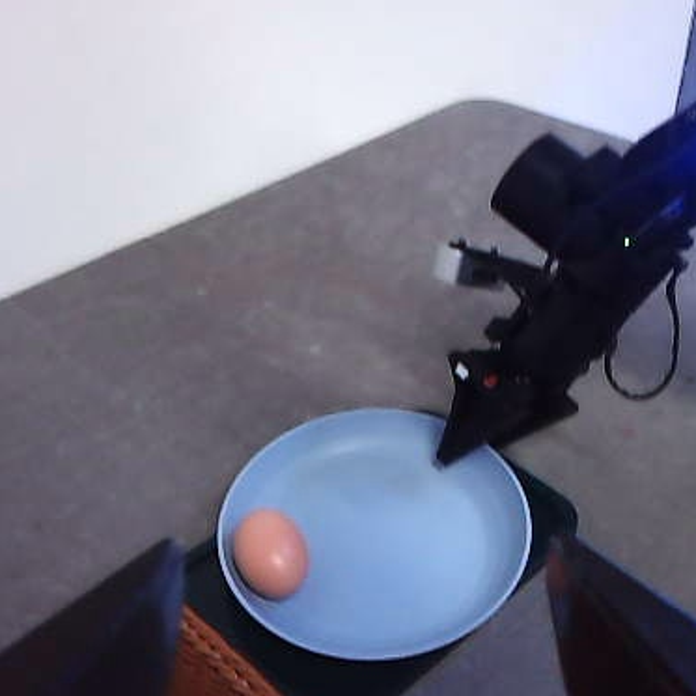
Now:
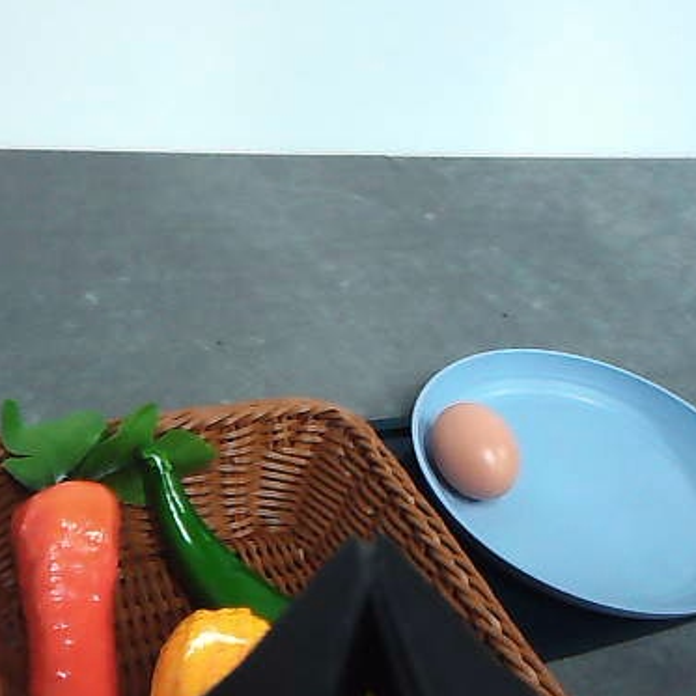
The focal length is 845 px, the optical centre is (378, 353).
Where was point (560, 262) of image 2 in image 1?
[328, 292]
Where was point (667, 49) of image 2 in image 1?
[362, 39]
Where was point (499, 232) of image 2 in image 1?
[267, 283]
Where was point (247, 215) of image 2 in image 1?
[29, 369]
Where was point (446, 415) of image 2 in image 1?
[243, 533]
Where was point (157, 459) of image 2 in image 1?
out of view
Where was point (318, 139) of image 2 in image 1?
[73, 253]
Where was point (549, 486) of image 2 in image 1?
[352, 544]
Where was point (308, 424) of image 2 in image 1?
hidden
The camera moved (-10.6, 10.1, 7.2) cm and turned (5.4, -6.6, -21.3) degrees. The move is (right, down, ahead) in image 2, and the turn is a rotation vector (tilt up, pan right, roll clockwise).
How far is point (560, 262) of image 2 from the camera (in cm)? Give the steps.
In image 1: (328, 292)
Lens distortion: small
Corrected for the turn = (328, 292) rotated by (-5.4, 6.6, 21.3) degrees = (434, 374)
Disparity in x = 434 - 560 = -126 px
Pixels from centre = 434 - 378 = 56 px
Depth = (focal length * move right - pixels from centre * move ahead) / disparity = (845 * (-10.6) - 56 * 7.2) / (-126) = (-8957 - 403.2) / (-126) = -9360.2 / (-126) = 74.3 cm
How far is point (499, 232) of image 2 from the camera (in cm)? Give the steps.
In image 1: (267, 283)
Lens distortion: small
Corrected for the turn = (267, 283) rotated by (-5.4, 6.6, 21.3) degrees = (381, 344)
Disparity in x = 381 - 499 = -118 px
Pixels from centre = 381 - 378 = 3 px
Depth = (focal length * move right - pixels from centre * move ahead) / disparity = (845 * (-10.6) - 3 * 7.2) / (-118) = (-8957 - 21.6) / (-118) = -8978.6 / (-118) = 76.1 cm
